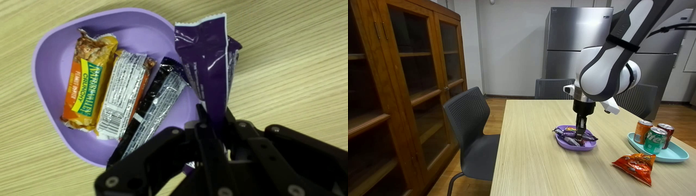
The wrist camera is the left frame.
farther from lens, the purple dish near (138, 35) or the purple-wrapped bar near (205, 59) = the purple dish
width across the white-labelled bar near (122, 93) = 38 mm
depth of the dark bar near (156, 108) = 233 mm
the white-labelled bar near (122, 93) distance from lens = 226 mm
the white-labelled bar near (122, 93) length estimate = 109 mm
